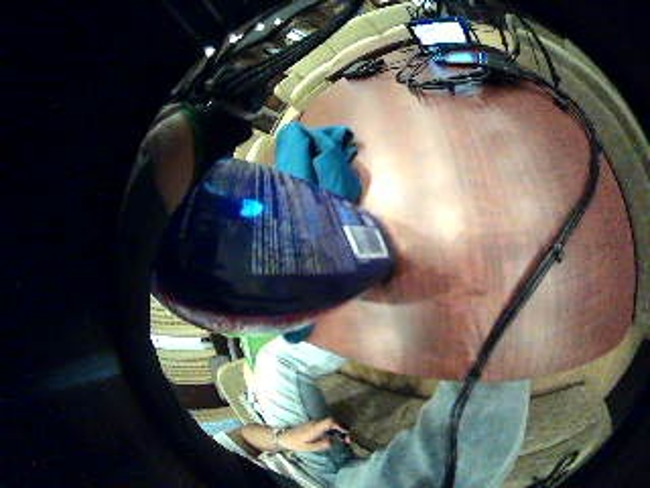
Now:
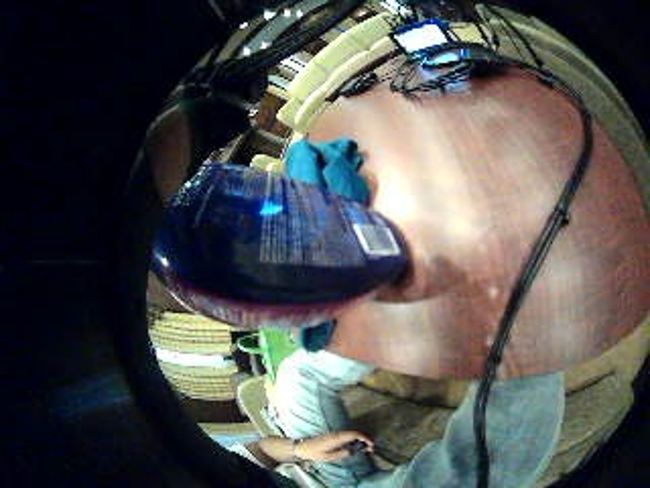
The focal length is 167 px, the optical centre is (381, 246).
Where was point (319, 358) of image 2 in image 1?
[299, 347]
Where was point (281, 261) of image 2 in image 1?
[271, 271]
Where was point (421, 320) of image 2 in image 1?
[404, 321]
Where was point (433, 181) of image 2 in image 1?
[429, 185]
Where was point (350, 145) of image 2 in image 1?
[345, 134]
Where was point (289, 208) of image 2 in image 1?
[279, 210]
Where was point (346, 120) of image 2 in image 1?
[344, 106]
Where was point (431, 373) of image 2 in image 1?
[411, 372]
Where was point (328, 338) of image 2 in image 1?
[309, 331]
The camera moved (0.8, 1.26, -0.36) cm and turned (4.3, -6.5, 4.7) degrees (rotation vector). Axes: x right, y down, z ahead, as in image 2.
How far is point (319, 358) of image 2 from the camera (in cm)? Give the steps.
Same point in image 1: (299, 347)
Lens distortion: too large to triangulate
Estimated depth ≈ 31.6 cm
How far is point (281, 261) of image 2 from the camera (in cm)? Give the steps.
Same point in image 1: (271, 271)
Lens distortion: too large to triangulate
Estimated depth ≈ 7.5 cm
